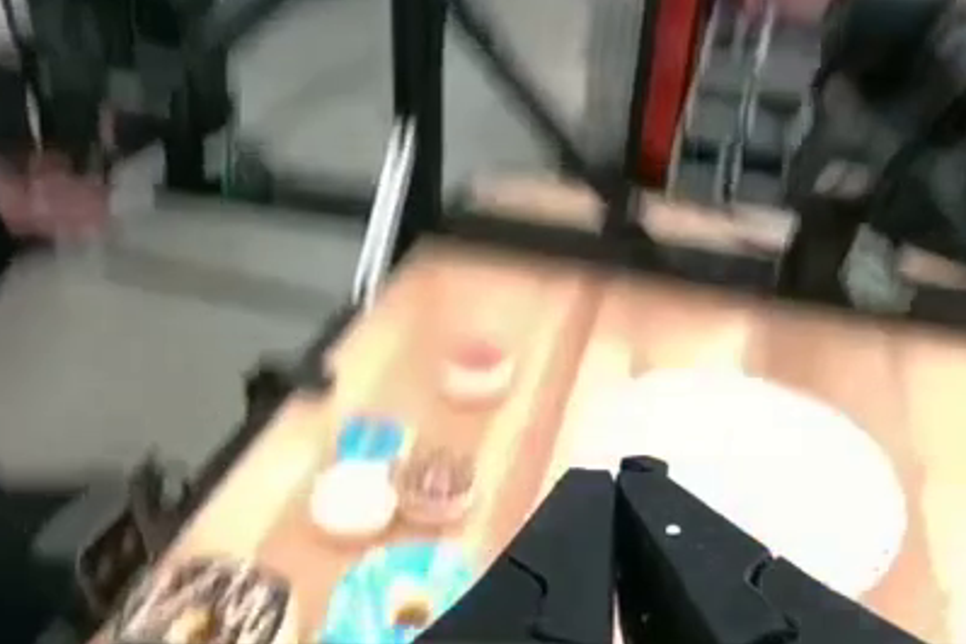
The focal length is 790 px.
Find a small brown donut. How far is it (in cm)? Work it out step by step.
Location: (437, 478)
Opposite edges: (395, 487), (473, 487)
Apparent span = 473 - 395 = 78 px
True span ≈ 4.4 cm
Distance from the camera = focal length × true span / apparent span = 790 × 4.4 / 78 = 44.6 cm
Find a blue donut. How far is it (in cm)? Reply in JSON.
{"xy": [424, 567], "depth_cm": 38.7}
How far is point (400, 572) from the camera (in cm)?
38.2
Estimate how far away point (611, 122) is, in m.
2.506
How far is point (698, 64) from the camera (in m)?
2.211
